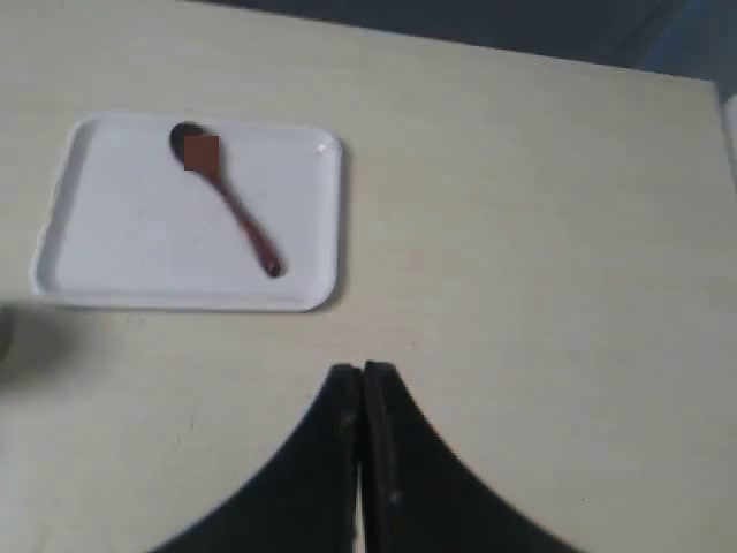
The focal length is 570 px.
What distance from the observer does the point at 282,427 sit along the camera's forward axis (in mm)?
461

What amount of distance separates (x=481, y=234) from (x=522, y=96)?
19.0cm

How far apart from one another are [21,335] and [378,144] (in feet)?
1.213

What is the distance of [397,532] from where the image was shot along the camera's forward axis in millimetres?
62

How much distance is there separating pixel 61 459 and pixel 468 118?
49.6 cm

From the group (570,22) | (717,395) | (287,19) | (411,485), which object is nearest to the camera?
(411,485)

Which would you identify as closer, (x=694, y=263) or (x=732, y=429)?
(x=732, y=429)

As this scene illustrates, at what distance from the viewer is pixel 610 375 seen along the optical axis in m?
0.513

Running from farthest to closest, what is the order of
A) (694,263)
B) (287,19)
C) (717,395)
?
1. (287,19)
2. (694,263)
3. (717,395)

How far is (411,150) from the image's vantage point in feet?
1.957

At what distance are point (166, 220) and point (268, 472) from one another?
49.0 cm

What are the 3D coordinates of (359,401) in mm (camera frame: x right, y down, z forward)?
(-1, 26, 97)

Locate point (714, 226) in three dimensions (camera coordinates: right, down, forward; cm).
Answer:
(36.1, -2.7, 59.5)

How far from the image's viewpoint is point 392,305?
517 millimetres

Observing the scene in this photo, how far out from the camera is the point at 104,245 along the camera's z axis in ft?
1.688

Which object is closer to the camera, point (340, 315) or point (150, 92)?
point (340, 315)

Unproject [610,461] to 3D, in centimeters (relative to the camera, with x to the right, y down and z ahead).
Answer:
(20.4, 17.5, 47.9)

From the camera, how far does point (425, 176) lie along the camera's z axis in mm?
584

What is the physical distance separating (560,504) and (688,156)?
405 mm

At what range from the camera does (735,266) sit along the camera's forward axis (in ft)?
1.888

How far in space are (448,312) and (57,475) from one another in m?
0.340

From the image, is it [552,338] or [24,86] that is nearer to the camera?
[552,338]

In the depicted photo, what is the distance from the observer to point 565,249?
564mm
